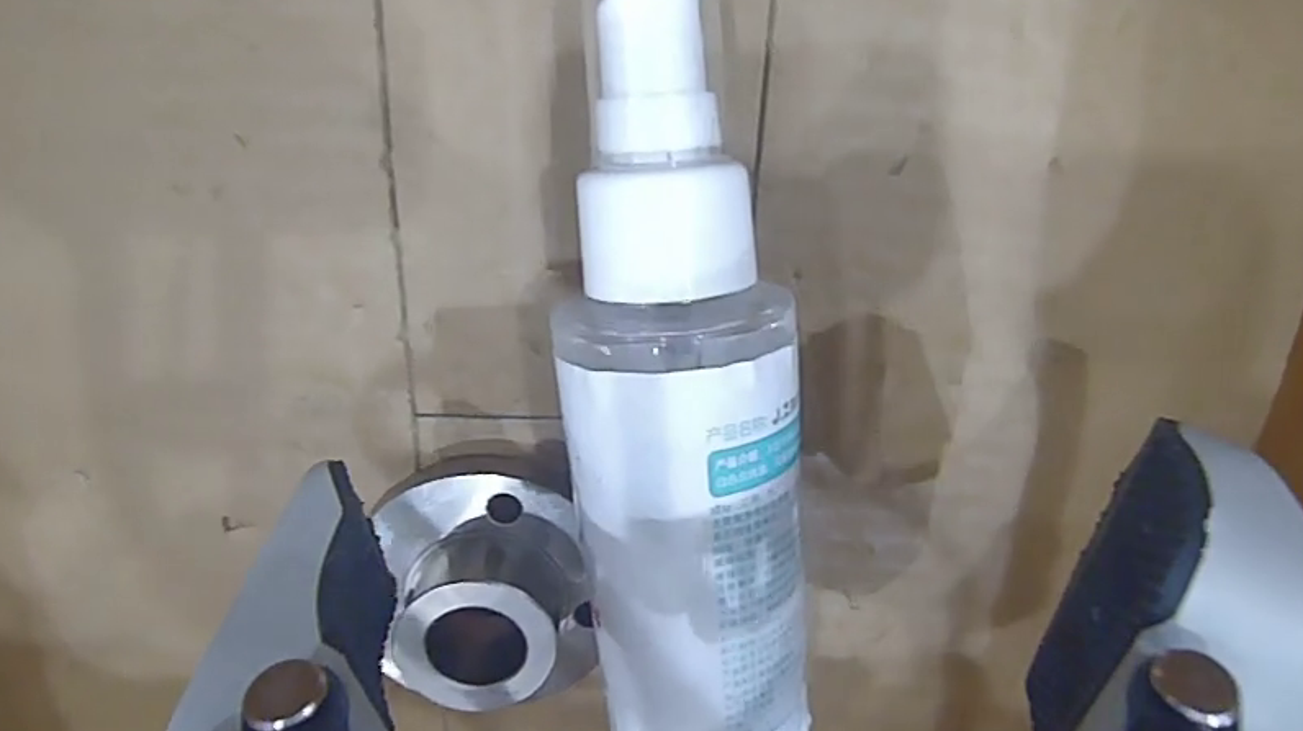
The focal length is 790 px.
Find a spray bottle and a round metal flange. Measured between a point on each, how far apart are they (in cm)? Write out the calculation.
Spray bottle: at (673, 355), depth ≈ 11.1 cm
Round metal flange: at (483, 540), depth ≈ 14.7 cm
Offset in the image plane ≈ 4.8 cm
Depth offset = 14.7 - 11.1 = 3.6 cm
Straight-line distance = √(offset in the image plane² + depth offset²) = √(4.8² + 3.6²) = 6.0 cm
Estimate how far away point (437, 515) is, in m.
0.146
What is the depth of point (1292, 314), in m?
0.150
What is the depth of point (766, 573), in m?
0.127
